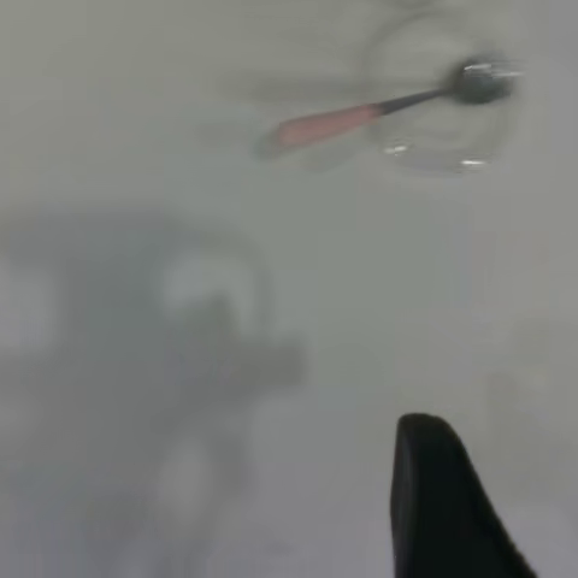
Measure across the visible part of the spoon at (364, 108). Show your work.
Physical size ≈ 14.3 cm
Edge pixels: (276, 131), (515, 71)
Size in the image = √((515 - 276)² + (131 - 71)²) = 246 px
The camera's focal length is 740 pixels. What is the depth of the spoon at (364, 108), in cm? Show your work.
Distance from the camera = focal length × physical size / size in the image = 740 × 14.3 / 246 = 43.0 cm
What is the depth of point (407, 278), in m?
0.415
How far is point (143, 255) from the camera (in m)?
0.394
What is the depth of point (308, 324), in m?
0.407
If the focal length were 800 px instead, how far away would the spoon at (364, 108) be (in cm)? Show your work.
Distance from the camera = focal length × physical size / size in the image = 800 × 14.3 / 246 = 46.5 cm
